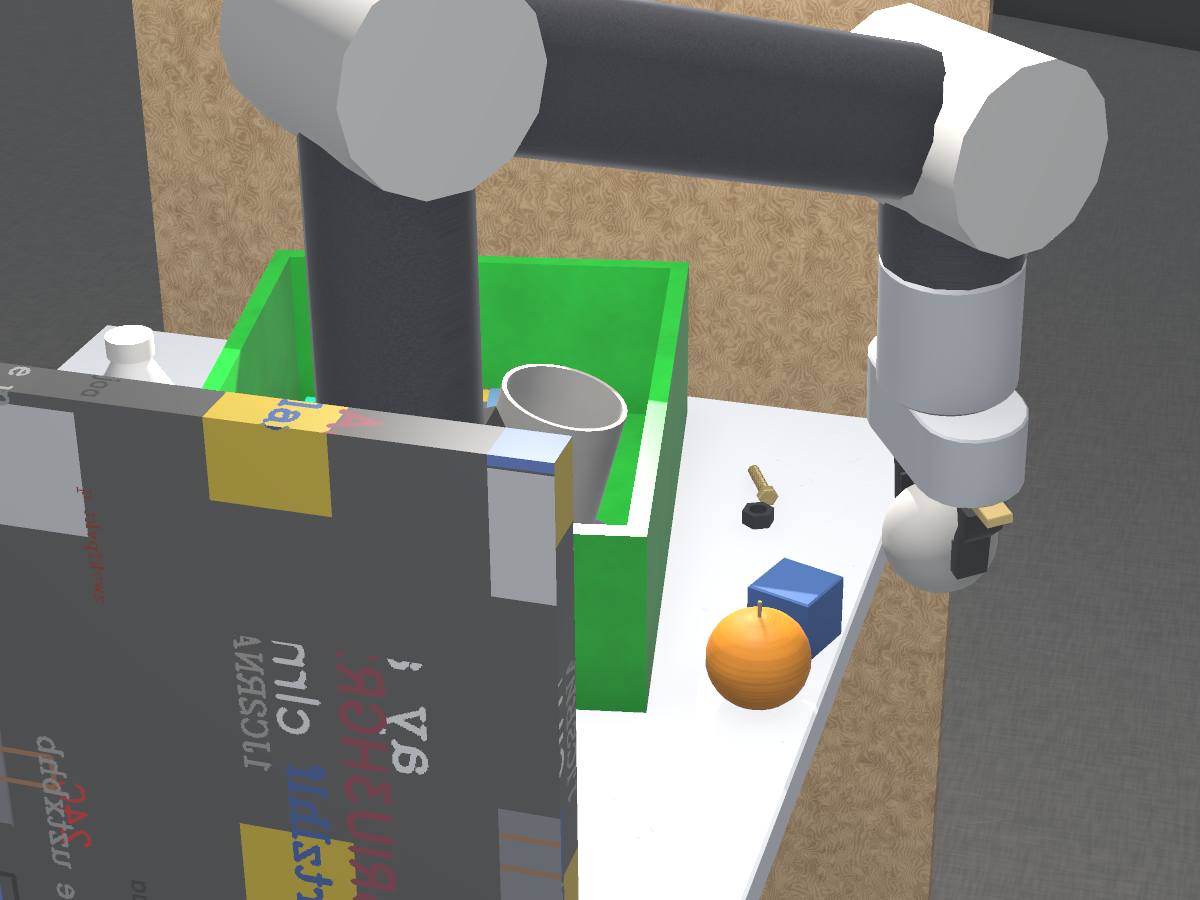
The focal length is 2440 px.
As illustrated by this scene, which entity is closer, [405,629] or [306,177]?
[405,629]

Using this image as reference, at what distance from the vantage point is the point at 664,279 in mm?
1738

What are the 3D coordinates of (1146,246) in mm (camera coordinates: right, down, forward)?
(821, -306, 3659)

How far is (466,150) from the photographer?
1000 mm

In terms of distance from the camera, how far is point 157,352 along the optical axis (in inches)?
74.67

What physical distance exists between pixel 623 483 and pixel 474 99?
725 millimetres

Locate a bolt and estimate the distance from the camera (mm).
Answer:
(762,486), 1675 mm

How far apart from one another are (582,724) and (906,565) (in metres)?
0.232

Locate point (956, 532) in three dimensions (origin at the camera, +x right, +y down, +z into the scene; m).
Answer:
(0.189, 0.044, 1.289)

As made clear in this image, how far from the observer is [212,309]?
6.725ft

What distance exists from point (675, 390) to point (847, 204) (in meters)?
0.294

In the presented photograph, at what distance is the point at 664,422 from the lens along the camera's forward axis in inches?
59.81

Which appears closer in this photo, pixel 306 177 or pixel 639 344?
pixel 306 177

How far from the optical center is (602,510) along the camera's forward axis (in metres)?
1.660

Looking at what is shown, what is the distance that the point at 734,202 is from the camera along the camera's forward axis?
187.0 centimetres

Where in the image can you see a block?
(803, 599)

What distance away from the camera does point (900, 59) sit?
113.6 centimetres

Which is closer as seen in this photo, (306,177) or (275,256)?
(306,177)

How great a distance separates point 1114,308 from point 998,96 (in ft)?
7.867
